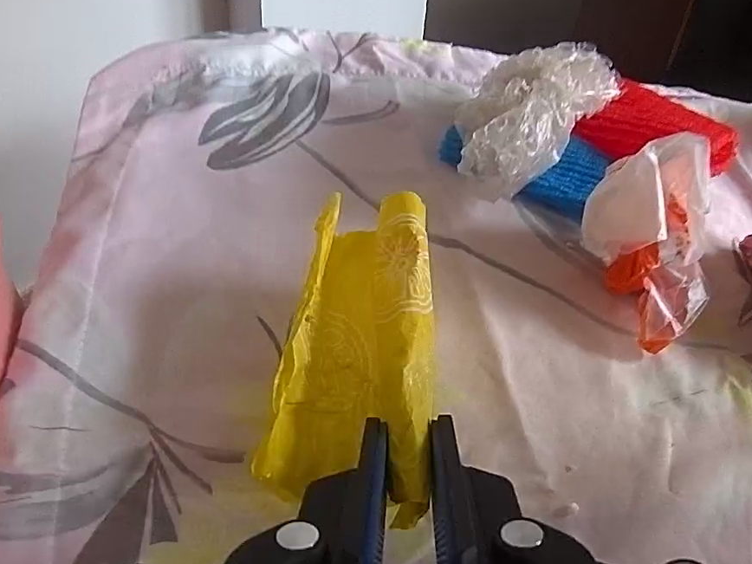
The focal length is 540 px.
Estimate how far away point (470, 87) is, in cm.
28.2
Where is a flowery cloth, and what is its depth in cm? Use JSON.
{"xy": [155, 250], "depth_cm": 18.9}
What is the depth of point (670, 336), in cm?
17.8
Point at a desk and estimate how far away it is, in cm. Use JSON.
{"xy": [675, 476], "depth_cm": 15.4}
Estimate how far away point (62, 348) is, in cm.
15.1
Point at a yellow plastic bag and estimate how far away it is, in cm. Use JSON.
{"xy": [359, 354], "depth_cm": 13.0}
